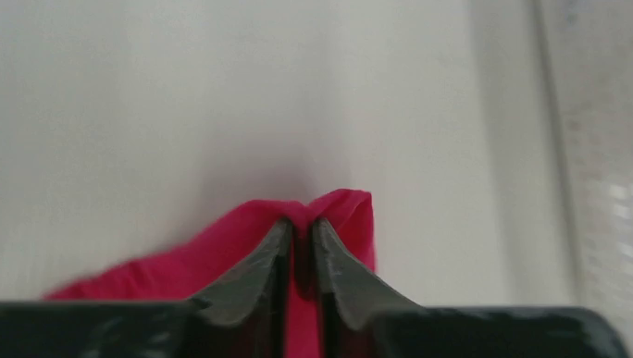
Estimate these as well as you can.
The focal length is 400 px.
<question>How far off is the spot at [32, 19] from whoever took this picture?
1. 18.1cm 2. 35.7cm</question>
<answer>1</answer>
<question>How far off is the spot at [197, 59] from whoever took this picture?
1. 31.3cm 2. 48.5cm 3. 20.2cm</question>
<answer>3</answer>
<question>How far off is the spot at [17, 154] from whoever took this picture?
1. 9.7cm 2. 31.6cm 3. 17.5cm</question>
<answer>3</answer>
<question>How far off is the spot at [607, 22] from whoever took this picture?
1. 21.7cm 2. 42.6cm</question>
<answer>1</answer>
